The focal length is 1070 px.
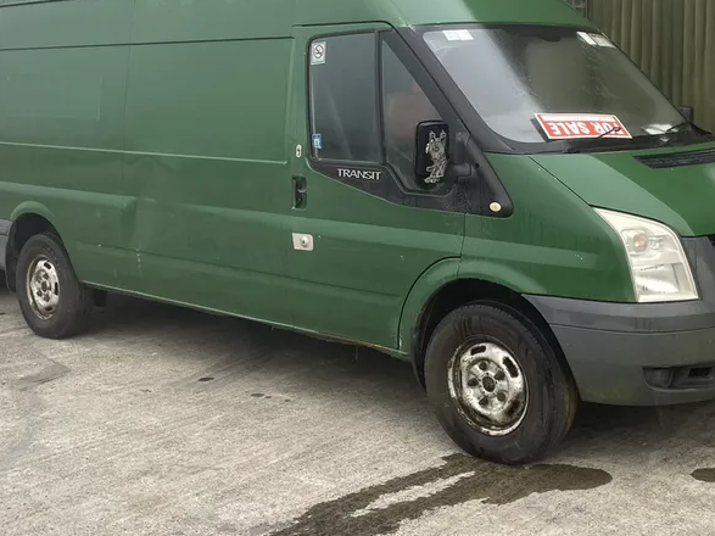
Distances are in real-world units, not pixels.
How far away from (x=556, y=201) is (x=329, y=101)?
4.69 feet

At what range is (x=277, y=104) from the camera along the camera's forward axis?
18.9 feet

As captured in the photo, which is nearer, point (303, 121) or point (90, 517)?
point (90, 517)

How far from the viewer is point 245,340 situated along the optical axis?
7.54 meters

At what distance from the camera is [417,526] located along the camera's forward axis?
438cm

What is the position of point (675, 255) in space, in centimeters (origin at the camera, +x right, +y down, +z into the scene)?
(136, -6, 457)

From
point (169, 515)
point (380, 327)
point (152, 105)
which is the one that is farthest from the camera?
point (152, 105)

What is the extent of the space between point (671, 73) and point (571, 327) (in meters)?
3.50

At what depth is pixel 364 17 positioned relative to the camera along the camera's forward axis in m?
5.28

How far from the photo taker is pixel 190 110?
6285mm

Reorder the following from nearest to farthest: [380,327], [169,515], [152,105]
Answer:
[169,515] → [380,327] → [152,105]

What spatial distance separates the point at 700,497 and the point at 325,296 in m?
2.08

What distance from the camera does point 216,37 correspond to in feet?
20.1

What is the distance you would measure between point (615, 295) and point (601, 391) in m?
0.44

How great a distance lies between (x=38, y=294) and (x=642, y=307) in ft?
15.6

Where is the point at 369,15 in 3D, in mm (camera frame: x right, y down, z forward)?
(61, -1259, 5259)

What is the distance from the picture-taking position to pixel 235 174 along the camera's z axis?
6021 mm

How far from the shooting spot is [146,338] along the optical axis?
770 centimetres

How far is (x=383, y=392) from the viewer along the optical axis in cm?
626

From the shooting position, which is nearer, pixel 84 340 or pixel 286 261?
pixel 286 261

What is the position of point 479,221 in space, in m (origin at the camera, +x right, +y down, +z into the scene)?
(0.56, -0.22, 4.88)

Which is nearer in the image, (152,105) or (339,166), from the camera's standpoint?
(339,166)

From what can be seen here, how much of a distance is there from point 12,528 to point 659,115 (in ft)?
12.2
